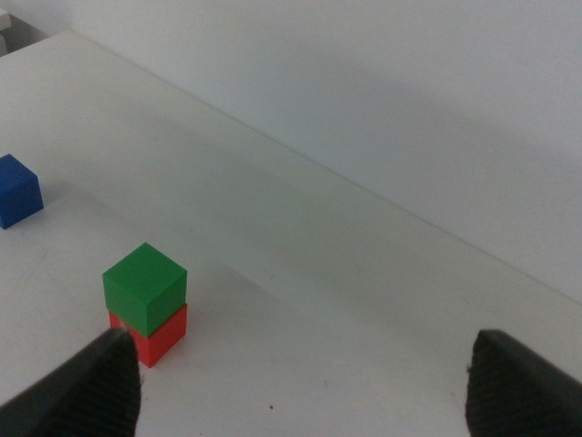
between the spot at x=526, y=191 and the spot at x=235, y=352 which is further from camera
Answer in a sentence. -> Of the spot at x=526, y=191 and the spot at x=235, y=352, the more remote from the camera is the spot at x=526, y=191.
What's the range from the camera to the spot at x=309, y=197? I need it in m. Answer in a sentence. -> The distance from the camera to the spot at x=309, y=197 is 0.729m.
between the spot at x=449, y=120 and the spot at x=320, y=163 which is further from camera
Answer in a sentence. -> Given the spot at x=449, y=120 and the spot at x=320, y=163, the farther one from the lens is the spot at x=320, y=163.
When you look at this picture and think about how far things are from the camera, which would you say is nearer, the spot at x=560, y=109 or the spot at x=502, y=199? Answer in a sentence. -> Between the spot at x=560, y=109 and the spot at x=502, y=199, the one more in the foreground is the spot at x=560, y=109.
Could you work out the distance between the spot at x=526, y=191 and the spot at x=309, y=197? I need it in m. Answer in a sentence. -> The segment joining the spot at x=526, y=191 and the spot at x=309, y=197 has a length of 0.260m.
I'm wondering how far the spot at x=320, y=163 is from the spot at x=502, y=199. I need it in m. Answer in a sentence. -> The 3D distance between the spot at x=502, y=199 and the spot at x=320, y=163 comes to 0.245m.
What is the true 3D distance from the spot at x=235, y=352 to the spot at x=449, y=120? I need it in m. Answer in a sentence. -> The spot at x=235, y=352 and the spot at x=449, y=120 sit about 0.359m from each other.
